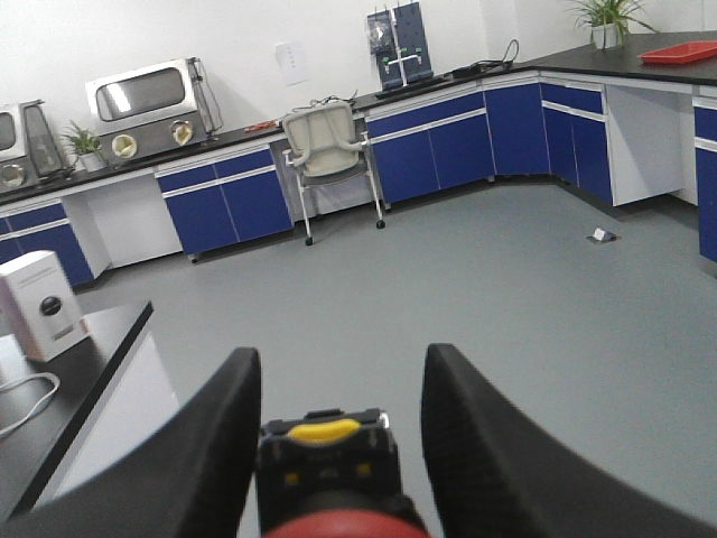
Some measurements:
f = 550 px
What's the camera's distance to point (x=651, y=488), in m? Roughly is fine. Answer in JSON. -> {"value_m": 1.34}
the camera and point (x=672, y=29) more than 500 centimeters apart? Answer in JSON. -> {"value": false}
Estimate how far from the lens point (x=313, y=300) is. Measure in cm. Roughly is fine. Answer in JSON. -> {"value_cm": 284}
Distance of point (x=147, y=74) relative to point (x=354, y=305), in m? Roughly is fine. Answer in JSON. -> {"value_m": 2.31}
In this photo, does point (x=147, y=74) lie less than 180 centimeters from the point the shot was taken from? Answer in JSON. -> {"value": false}
